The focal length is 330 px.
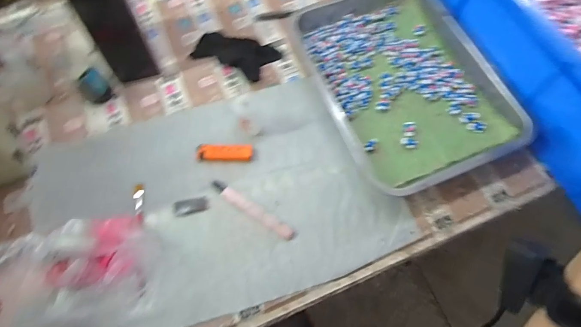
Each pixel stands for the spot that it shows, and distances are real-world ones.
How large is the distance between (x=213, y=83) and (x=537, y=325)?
1.682 feet

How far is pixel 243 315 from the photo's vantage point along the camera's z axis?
1.337ft

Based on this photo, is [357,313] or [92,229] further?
[357,313]

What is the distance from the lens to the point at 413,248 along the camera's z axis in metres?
0.449

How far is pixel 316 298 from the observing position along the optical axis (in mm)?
423

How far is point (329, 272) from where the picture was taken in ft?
1.411

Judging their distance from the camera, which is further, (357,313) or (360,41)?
(357,313)

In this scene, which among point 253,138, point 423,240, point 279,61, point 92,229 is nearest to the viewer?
point 92,229

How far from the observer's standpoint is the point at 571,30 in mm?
529

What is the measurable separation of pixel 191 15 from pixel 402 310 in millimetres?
1027

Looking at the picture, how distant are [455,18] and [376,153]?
10.47 inches

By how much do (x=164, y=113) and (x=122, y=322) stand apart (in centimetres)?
29.6

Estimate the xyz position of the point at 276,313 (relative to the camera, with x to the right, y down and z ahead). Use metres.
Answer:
(-0.018, 0.189, 0.414)

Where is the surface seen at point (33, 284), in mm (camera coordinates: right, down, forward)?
(-295, 139, 377)

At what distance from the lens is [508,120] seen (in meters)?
0.487

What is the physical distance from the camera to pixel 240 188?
0.465 m

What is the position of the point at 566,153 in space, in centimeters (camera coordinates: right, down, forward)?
(38.3, -1.3, 45.5)

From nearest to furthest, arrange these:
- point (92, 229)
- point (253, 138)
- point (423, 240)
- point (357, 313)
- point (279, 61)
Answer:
point (92, 229) → point (423, 240) → point (253, 138) → point (279, 61) → point (357, 313)

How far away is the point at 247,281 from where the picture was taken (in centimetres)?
42.6

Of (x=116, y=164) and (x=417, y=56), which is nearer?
(x=116, y=164)

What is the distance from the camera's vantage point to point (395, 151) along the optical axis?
497 mm

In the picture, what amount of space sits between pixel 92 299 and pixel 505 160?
22.87 inches

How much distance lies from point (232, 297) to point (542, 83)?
0.504 meters
